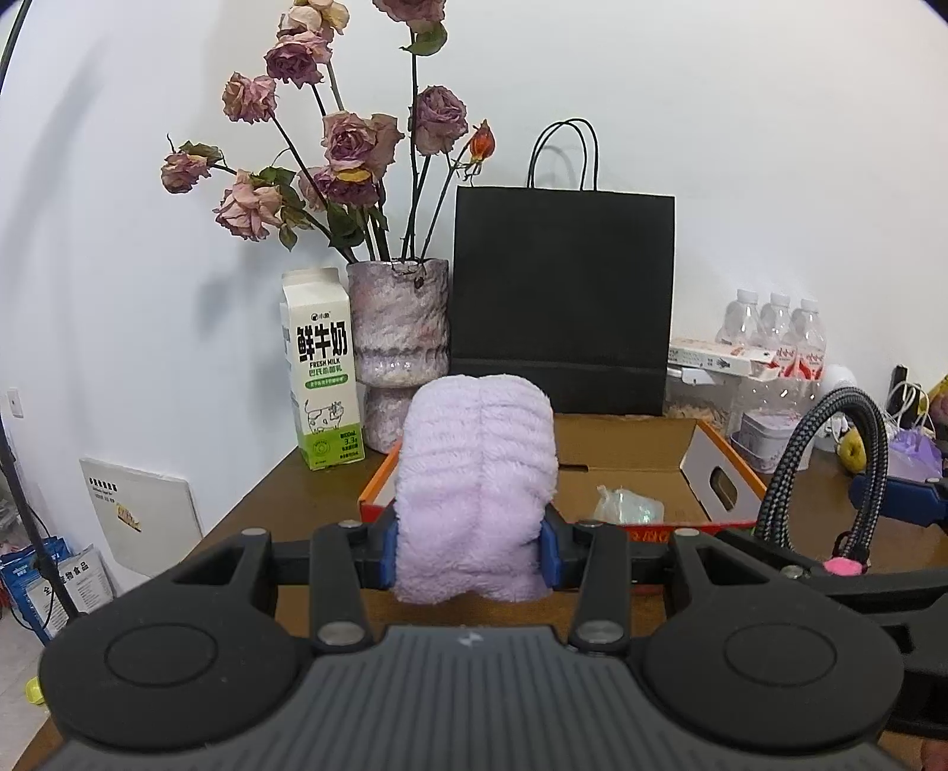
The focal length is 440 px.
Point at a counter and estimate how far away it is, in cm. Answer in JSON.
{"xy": [285, 505], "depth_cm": 42.7}
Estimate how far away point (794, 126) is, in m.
0.452
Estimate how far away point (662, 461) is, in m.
0.494
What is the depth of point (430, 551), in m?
0.115
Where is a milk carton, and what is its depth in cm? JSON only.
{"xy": [323, 380], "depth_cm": 48.5}
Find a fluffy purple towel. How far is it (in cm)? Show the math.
Location: (477, 487)
Edge pixels: (396, 489), (555, 489)
Apparent span = 555 - 396 = 159 px
Real span ~ 4.8 cm
Depth = focal length * real span / apparent span = 440 * 4.8 / 159 = 13.3 cm
